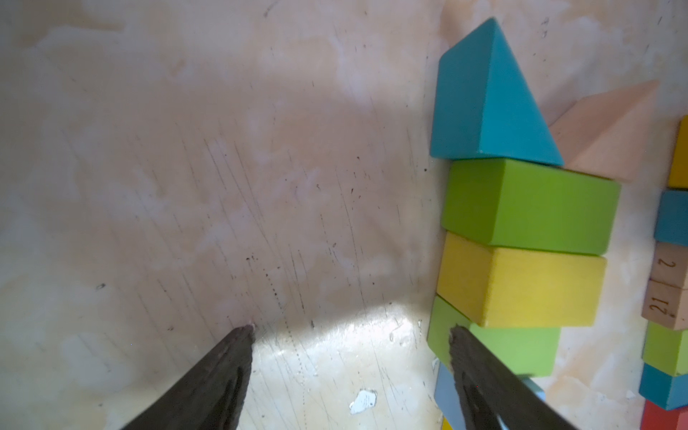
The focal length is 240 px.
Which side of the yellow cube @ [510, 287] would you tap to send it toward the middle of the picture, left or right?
right

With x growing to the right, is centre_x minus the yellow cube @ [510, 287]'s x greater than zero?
no

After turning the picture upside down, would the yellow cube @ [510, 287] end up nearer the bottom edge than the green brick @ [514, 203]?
no

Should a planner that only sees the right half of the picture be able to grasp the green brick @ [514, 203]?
yes

